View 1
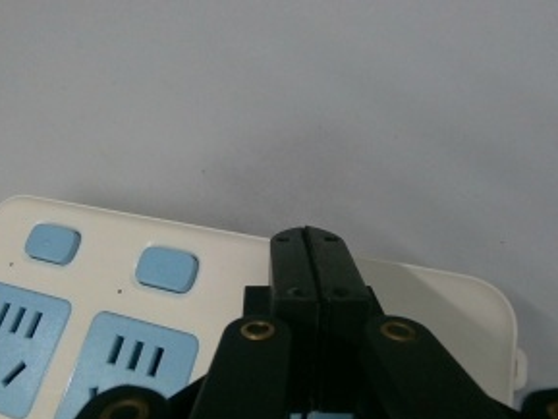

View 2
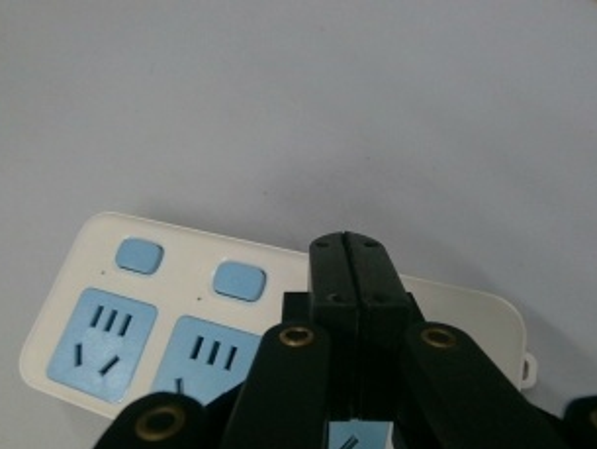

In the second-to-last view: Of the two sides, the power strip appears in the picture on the left.
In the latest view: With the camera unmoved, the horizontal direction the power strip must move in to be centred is right.
